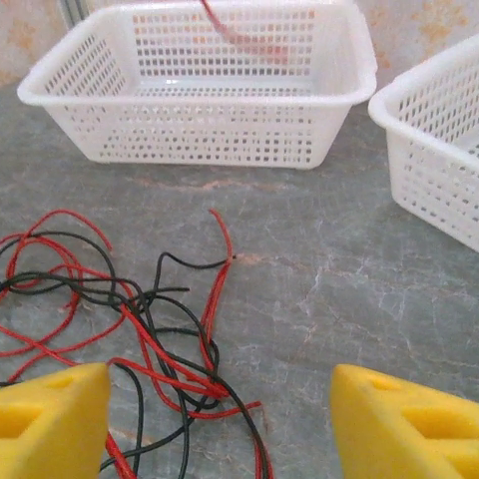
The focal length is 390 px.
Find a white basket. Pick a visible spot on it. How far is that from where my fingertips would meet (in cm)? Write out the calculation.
Where the fingertips would meet: pixel (222, 383), depth ≈ 9.3 cm
White basket: pixel (142, 84), depth ≈ 58.1 cm
Forward = object depth - fingertip depth = 58.1 - 9.3 = 48.8 cm
Right of the fingertips ≈ -11.8 cm
Down from the fingertips ≈ -26.2 cm
Straight-line distance = √(forward² + right² + down²) = √(48.8² + (-11.8)² + (-26.2)²) = 56.6 cm
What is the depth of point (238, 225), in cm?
38.3
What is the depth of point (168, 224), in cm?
39.2
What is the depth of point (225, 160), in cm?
42.6
